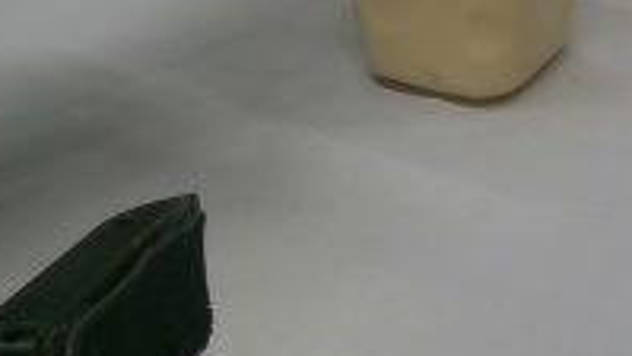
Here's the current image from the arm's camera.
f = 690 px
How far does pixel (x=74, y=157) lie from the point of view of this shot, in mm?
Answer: 323 mm
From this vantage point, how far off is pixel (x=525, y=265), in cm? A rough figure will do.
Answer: 21 cm
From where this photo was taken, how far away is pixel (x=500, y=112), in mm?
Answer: 288 mm
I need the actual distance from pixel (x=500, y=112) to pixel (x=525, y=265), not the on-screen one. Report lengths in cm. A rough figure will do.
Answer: 10 cm
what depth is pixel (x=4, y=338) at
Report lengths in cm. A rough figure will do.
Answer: 7 cm
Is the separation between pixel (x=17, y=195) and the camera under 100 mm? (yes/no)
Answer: no
